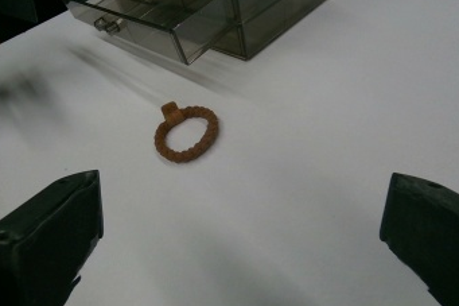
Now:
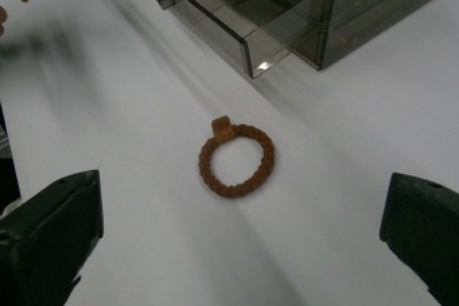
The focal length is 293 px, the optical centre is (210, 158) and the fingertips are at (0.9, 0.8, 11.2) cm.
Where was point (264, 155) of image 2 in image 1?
[209, 123]
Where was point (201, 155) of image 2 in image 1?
[156, 136]
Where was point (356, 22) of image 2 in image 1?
[264, 18]
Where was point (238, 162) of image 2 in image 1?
[188, 135]
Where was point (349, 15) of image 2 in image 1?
[256, 10]
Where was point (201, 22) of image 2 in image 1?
[143, 40]
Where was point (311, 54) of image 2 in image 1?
[237, 50]
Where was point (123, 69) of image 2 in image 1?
[83, 93]
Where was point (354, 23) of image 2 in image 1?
[263, 19]
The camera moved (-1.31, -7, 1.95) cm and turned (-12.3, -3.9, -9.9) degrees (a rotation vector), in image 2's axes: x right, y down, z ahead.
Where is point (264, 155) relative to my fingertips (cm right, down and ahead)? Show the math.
In image 1: (209, 123)
Lens distortion: small
Without the rotation = (209, 123) rotated by (12.3, 3.9, 9.9) degrees = (241, 59)
Parallax in y = 59 - 155 = -96 px
Pixels from centre = 59 - 158 = -99 px
Depth = (focal length × move down - pixels from centre × move ahead) / parallax = (293 × (-7) - (-99) × 1.95) / (-96) = (-2051 - (-193.05)) / (-96) = -1857.95 / (-96) = 19.4 cm
Right of the camera = (x - centre x) × depth / focal length = (264 - 210) × 19.4 / 293 = 3.6 cm
Down from the camera = (y - centre y) × depth / focal length = (155 - 158) × 19.4 / 293 = -0.2 cm
From the fingertips = (right, down, depth) - fingertips = (3.6, -0.2, 19.4) - (0.9, 0.8, 11.2) = (2.7, -1.0, 8.2) cm
Between the fingers? no
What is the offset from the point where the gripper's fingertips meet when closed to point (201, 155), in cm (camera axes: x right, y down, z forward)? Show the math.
In image 1: (156, 136)
Lens distortion: small
Without the rotation = (156, 136) rotated by (12.3, 3.9, 9.9) degrees = (185, 64)
Parallax in y = 64 - 155 = -91 px
Pixels from centre = 64 - 158 = -94 px
Depth = (focal length × move down - pixels from centre × move ahead) / parallax = (293 × (-7) - (-94) × 1.95) / (-91) = (-2051 - (-183.3)) / (-91) = -1867.7 / (-91) = 20.5 cm
Right of the camera = (x - centre x) × depth / focal length = (201 - 210) × 20.5 / 293 = -0.6 cm
Down from the camera = (y - centre y) × depth / focal length = (155 - 158) × 20.5 / 293 = -0.2 cm
From the fingertips = (right, down, depth) - fingertips = (-0.6, -0.2, 20.5) - (0.9, 0.8, 11.2) = (-1.5, -1.0, 9.3) cm
Between the fingers? no
